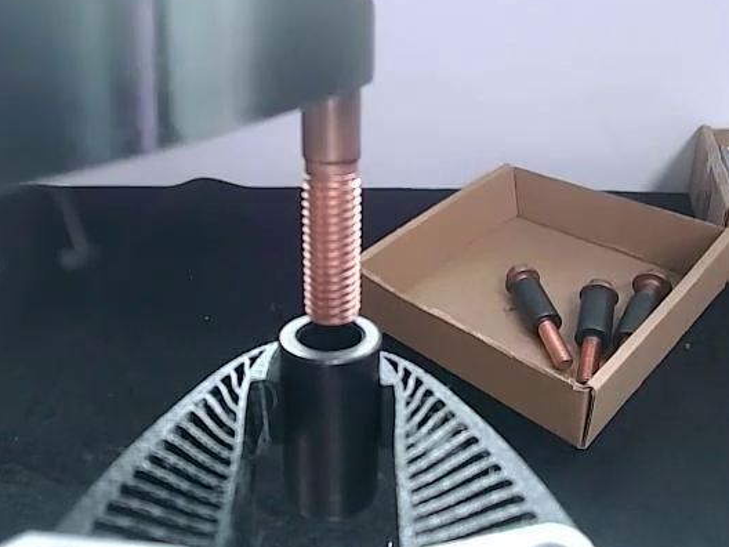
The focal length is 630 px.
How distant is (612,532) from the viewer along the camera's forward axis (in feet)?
0.871

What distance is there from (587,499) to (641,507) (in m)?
0.021

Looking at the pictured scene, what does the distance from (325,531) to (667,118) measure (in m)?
0.356

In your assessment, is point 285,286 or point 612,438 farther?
point 285,286

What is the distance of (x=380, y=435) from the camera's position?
0.122m

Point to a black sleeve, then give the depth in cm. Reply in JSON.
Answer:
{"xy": [330, 421], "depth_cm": 11.6}

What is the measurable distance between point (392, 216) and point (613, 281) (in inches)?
6.93

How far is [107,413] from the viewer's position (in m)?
0.362

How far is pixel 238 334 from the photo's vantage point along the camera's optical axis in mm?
406

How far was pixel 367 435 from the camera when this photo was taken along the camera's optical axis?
0.396ft

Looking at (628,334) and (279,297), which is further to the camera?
(279,297)

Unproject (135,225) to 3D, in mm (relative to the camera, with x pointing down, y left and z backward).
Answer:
(-42, 203, -550)

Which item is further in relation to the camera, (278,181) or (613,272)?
(278,181)

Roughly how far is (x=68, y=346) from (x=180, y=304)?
0.077 meters

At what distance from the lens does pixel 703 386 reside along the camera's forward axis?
12.61 inches

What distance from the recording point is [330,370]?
11.3 centimetres

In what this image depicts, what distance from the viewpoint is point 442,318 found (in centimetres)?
31.4

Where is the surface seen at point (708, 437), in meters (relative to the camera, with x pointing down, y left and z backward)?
(0.075, -0.158, -0.297)
